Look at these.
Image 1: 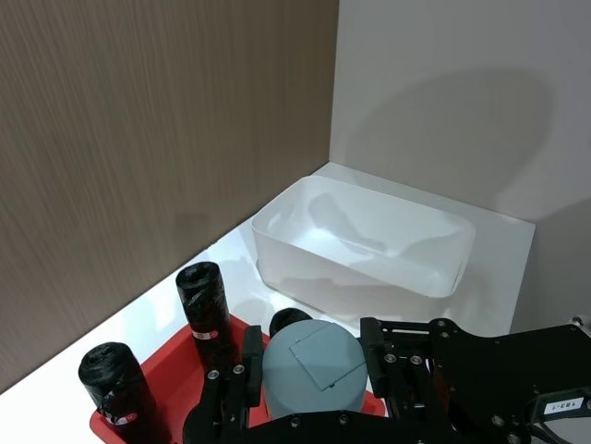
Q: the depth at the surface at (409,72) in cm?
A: 76.2cm
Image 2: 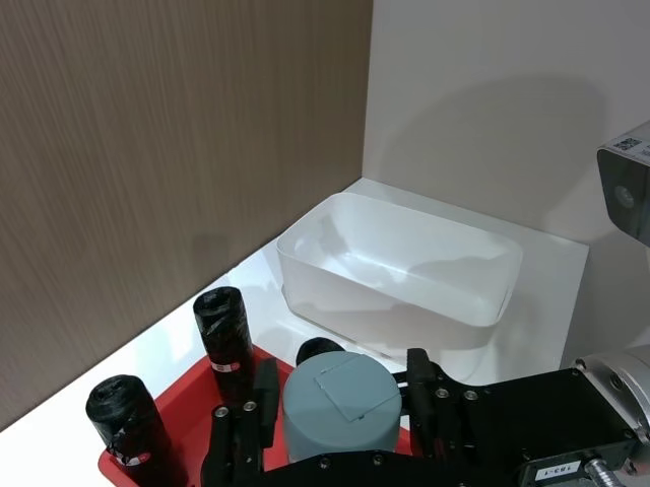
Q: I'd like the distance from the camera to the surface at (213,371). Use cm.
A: 41.9cm
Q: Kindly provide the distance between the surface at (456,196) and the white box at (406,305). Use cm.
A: 48.7cm
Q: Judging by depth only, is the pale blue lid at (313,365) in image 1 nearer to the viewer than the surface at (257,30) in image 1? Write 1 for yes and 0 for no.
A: 1
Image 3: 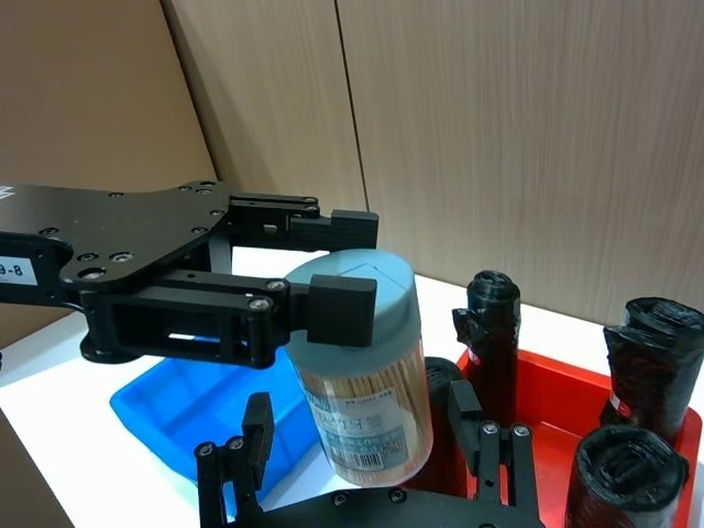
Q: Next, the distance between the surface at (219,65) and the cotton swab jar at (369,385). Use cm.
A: 73.6cm
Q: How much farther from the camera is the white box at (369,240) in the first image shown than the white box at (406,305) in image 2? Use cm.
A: 22.3cm
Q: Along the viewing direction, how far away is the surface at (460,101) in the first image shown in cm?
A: 73.5cm
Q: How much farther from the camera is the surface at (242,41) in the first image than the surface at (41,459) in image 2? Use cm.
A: 14.7cm
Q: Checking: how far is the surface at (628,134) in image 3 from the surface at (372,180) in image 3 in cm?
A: 32.8cm
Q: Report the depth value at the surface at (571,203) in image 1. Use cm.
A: 71.1cm
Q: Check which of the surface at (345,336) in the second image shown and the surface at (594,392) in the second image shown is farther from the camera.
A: The surface at (345,336) in the second image shown
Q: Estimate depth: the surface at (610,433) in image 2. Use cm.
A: 18.5cm
